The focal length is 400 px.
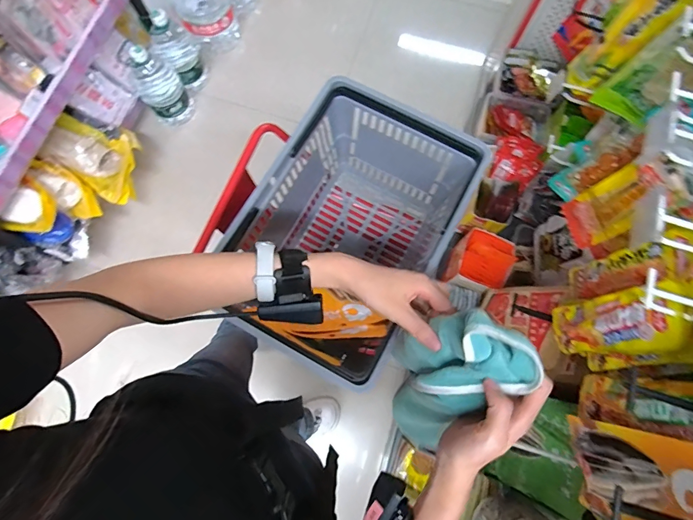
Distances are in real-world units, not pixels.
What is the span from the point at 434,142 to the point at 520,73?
2.875ft

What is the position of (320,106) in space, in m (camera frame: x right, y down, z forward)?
(-0.041, -0.249, 0.645)

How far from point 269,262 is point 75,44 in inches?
54.68

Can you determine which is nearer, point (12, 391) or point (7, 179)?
point (12, 391)

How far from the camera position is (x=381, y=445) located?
1.449 metres

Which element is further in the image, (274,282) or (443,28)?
(443,28)

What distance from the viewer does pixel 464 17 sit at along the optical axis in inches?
84.27

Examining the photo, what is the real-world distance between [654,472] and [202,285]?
0.507 m

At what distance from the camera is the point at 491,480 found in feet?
2.966

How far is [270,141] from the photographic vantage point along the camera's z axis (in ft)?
2.286

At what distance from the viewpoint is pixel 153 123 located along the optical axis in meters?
1.599

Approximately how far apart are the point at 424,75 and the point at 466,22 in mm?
545

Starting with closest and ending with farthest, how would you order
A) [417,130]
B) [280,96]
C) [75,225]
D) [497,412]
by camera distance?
[497,412] → [417,130] → [75,225] → [280,96]

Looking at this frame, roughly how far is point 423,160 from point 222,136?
1186mm

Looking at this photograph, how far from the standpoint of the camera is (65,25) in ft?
4.044

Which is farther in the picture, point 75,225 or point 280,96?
point 280,96

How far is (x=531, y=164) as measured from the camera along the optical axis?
1160 mm

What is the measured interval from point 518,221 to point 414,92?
1.083 metres

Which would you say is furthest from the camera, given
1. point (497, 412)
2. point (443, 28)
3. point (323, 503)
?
point (443, 28)

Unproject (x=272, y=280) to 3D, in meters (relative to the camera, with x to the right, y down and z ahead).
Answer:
(-0.071, 0.020, 0.383)

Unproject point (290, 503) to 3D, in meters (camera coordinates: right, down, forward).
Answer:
(-0.058, 0.248, 0.405)

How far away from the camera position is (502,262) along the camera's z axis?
970 mm

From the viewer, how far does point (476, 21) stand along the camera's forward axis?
2141mm
